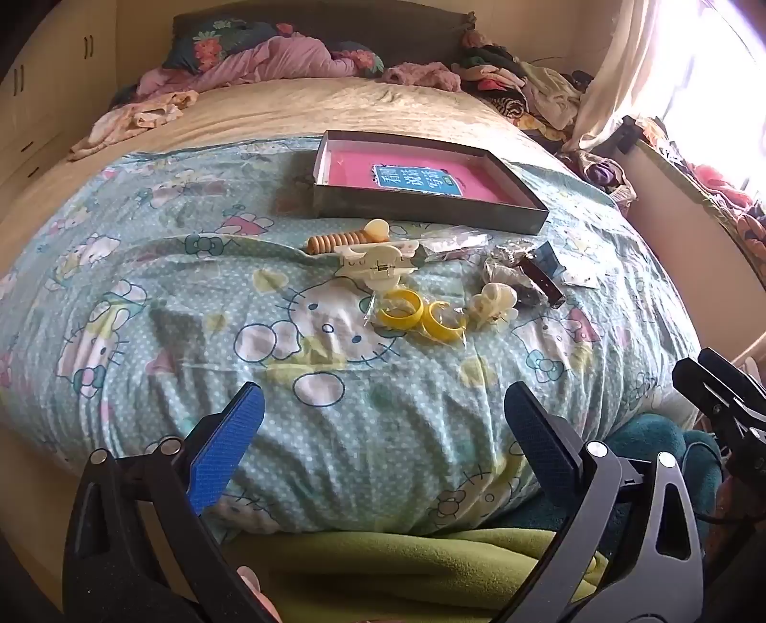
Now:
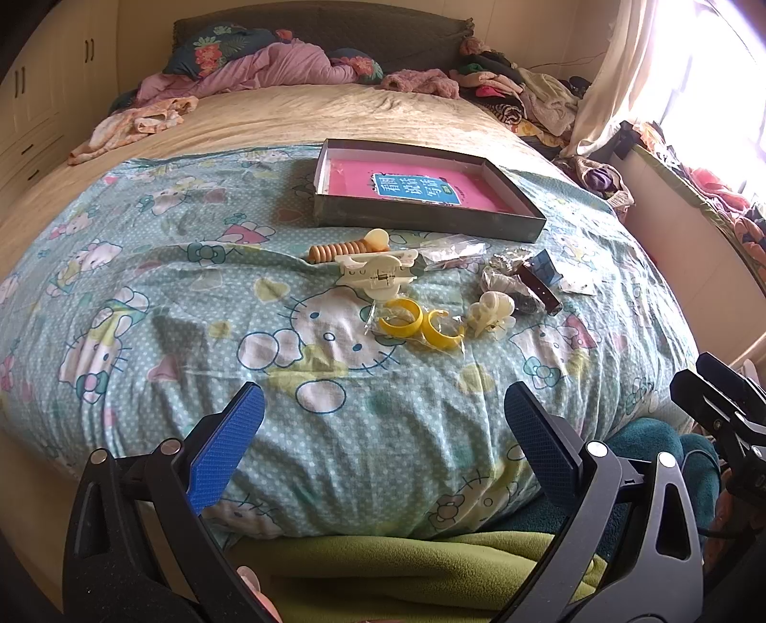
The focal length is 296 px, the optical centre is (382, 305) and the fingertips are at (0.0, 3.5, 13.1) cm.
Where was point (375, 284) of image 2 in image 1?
[374, 275]
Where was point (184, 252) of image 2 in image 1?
[182, 244]
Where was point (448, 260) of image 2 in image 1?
[450, 251]
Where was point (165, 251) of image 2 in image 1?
[163, 244]
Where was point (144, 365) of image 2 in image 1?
[141, 358]
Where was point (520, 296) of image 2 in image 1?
[522, 288]
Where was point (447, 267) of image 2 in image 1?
[449, 258]
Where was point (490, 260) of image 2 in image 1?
[492, 251]
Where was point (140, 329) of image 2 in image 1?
[137, 322]
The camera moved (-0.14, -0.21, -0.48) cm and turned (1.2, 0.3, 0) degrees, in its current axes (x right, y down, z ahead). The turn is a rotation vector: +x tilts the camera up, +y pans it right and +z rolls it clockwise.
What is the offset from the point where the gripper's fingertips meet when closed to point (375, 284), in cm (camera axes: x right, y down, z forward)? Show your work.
In image 1: (374, 275)
Lens distortion: small
With the camera's turn undone = (374, 275) rotated by (-1.2, -0.3, 0) degrees = (372, 281)
Shift in x = 372 - 375 = -3 px, too small to triangulate
Depth ≈ 24.7 cm
Right of the camera = (x - centre x) · depth / focal length = (375 - 382) · 24.7 / 296 = -0.6 cm
Down from the camera = (y - centre y) · depth / focal length = (284 - 305) · 24.7 / 296 = -1.8 cm
Offset = (right, down, depth) - fingertips = (-0.6, -1.8, 24.7) - (0.0, 3.5, 13.1) = (-0.6, -5.3, 11.6) cm
Between the fingers? no
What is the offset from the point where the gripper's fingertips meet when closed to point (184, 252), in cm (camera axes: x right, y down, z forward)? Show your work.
In image 1: (182, 244)
Lens distortion: too large to triangulate
Depth ≈ 24.1 cm
Right of the camera ≈ -19.5 cm
Down from the camera ≈ -5.2 cm
Offset = (right, down, depth) - fingertips = (-19.5, -5.2, 24.1) - (0.0, 3.5, 13.1) = (-19.5, -8.7, 11.0) cm
Between the fingers? no
